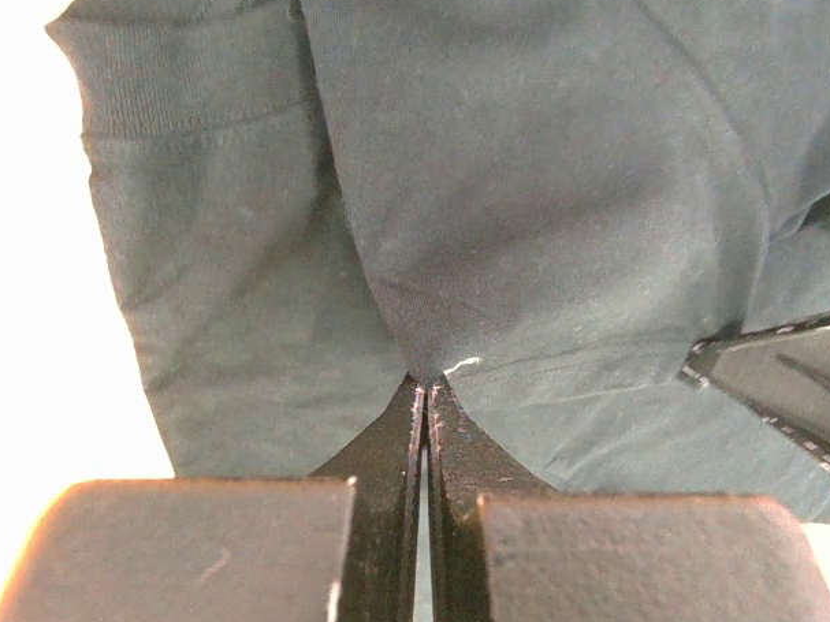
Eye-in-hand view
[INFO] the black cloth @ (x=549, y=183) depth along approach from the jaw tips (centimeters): 6.4
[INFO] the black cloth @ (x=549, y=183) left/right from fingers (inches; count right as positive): 1.6
